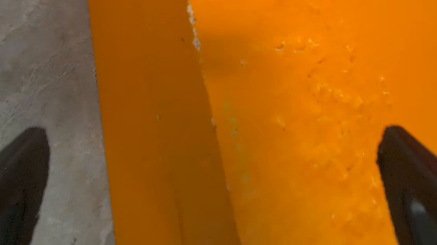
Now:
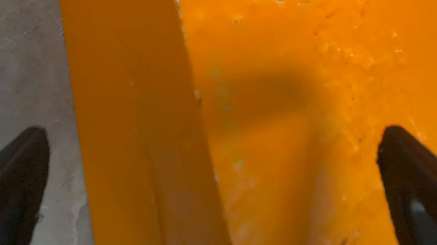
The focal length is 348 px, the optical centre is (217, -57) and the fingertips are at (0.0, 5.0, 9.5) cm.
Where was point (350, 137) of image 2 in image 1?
[339, 166]
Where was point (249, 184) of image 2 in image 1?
[253, 194]
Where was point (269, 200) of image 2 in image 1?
[272, 211]
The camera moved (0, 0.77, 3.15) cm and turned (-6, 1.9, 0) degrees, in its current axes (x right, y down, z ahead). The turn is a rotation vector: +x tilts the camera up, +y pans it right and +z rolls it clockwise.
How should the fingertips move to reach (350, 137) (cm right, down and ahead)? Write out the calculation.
In image 1: (339, 166)
Lens distortion: small
With the camera's turn undone = (339, 166) rotated by (6, -1.9, 0) degrees = (320, 116)
Shift in x = 320 - 350 = -30 px
Pixels from centre = 320 - 217 = 103 px
Depth = (focal length * move right - pixels from centre * move ahead) / shift = (348 * 0 - 103 * 3.15) / (-30) = (0 - 324.45) / (-30) = -324.45 / (-30) = 10.8 cm
Right of the camera: about 4.1 cm
Down from the camera: about 5.7 cm
From the fingertips = (right, down, depth) - fingertips = (4.1, 5.7, 10.8) - (0.0, 5.0, 9.5) = (4.1, 0.7, 1.3) cm
Would the fingertips close on that exact spot? maybe
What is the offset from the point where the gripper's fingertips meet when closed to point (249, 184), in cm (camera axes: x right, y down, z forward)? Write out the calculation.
In image 1: (253, 194)
Lens distortion: small, but non-square pixels can throw off triangulation
Estimated depth: about 8.6 cm
Right of the camera: about 0.8 cm
Down from the camera: about 5.6 cm
From the fingertips = (right, down, depth) - fingertips = (0.8, 5.6, 8.6) - (0.0, 5.0, 9.5) = (0.8, 0.6, -0.9) cm
Would the fingertips close on that exact spot? yes
